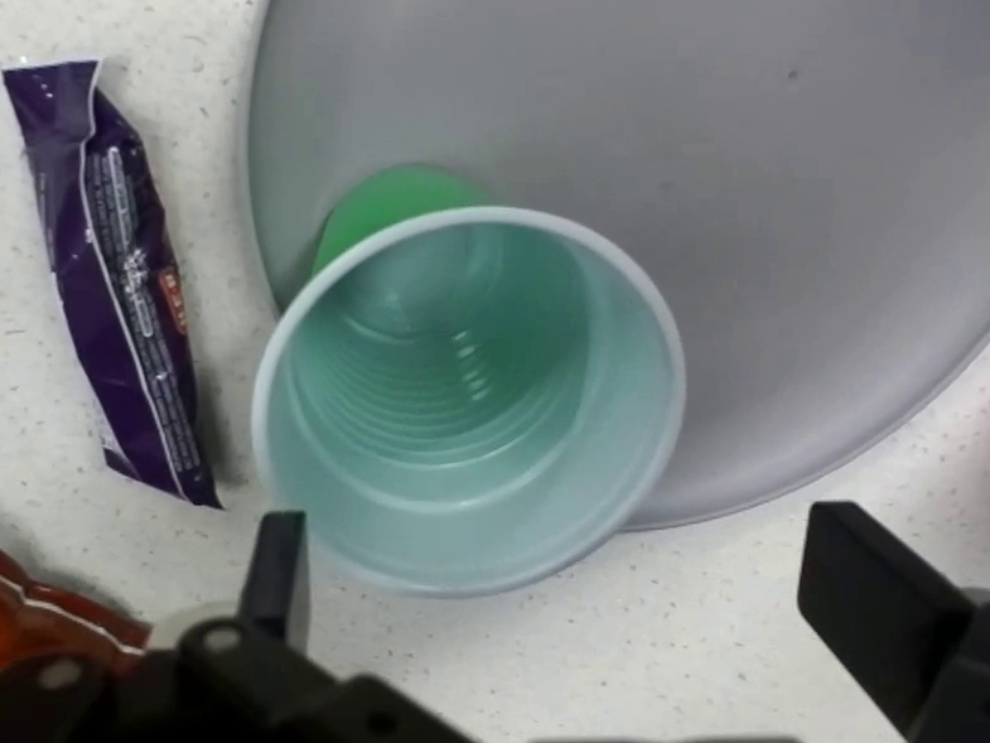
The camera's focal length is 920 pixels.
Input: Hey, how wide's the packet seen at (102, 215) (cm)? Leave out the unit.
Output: 3.6
